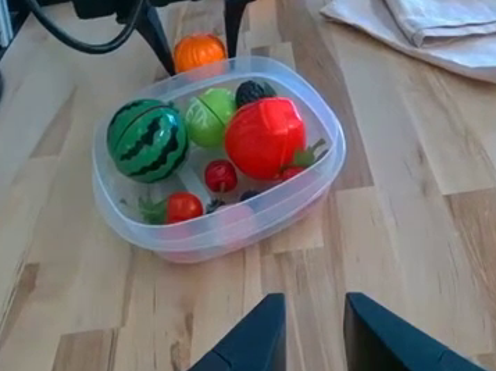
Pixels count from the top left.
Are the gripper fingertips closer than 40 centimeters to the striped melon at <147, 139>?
Yes.
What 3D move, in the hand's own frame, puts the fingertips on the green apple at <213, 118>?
Left: 5.7 centimeters, then up: 2.2 centimeters, then forward: 23.0 centimeters.
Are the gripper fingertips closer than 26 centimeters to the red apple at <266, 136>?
Yes.
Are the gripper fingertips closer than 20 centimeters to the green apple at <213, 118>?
No.
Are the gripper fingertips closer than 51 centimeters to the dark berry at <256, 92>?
Yes.
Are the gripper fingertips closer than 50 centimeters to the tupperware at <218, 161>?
Yes.
